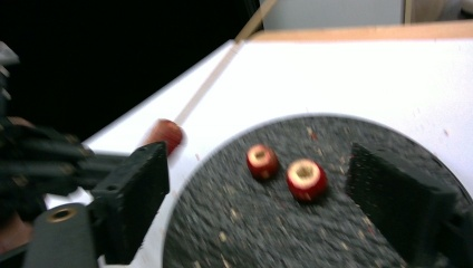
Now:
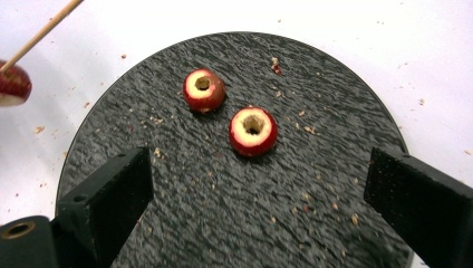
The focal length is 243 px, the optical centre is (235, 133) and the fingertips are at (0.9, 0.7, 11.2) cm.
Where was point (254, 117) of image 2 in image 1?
[303, 165]
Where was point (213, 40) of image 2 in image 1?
[263, 130]
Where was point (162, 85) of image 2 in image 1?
[230, 166]
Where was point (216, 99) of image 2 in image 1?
[272, 163]
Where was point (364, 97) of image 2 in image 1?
[390, 138]
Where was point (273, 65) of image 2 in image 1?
[310, 135]
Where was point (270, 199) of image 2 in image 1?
[335, 228]
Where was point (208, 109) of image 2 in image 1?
[266, 172]
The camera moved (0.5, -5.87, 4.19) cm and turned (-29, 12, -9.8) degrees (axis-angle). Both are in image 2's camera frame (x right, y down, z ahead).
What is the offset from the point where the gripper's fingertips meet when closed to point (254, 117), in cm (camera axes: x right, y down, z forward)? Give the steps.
Match in image 1: (303, 165)
Lens distortion: small
Corrected for the turn = (303, 165) rotated by (29, -12, 9.8) degrees = (256, 46)
Shift in y = 46 − 117 = -71 px
Pixels from centre = 46 − 133 = -87 px
Depth = (focal length × move down − pixels from centre × move ahead) ÷ shift = (243 × (-5.87) − (-87) × 4.19) ÷ (-71) = (-1426.41 − (-364.53)) ÷ (-71) = -1061.88 ÷ (-71) = 15.0 cm
Right of the camera = (x − centre x) × depth ÷ focal length = (254 − 235) × 15.0 ÷ 243 = 1.2 cm
Down from the camera = (y − centre y) × depth ÷ focal length = (117 − 133) × 15.0 ÷ 243 = -1.0 cm
From the fingertips = (right, down, depth) − fingertips = (1.2, -1.0, 15.0) − (0.9, 0.7, 11.2) = (0.3, -1.7, 3.8) cm
If I closed now, would that point be between the fingertips? no
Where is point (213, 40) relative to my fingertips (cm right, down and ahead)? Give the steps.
Match in image 1: (263, 130)
Lens distortion: small
Corrected for the turn = (263, 130) rotated by (29, -12, 9.8) degrees = (223, -4)
Shift in y = -4 − 40 = -44 px
Pixels from centre = -4 − 133 = -137 px
Depth = (focal length × move down − pixels from centre × move ahead) ÷ shift = (243 × (-5.87) − (-137) × 4.19) ÷ (-44) = (-1426.41 − (-574.03)) ÷ (-44) = -852.38 ÷ (-44) = 19.4 cm
Right of the camera = (x − centre x) × depth ÷ focal length = (213 − 235) × 19.4 ÷ 243 = -1.8 cm
Down from the camera = (y − centre y) × depth ÷ focal length = (40 − 133) × 19.4 ÷ 243 = -7.4 cm
From the fingertips = (right, down, depth) − fingertips = (-1.8, -7.4, 19.4) − (0.9, 0.7, 11.2) = (-2.7, -8.1, 8.2) cm
If I closed now, would that point be between the fingertips? no
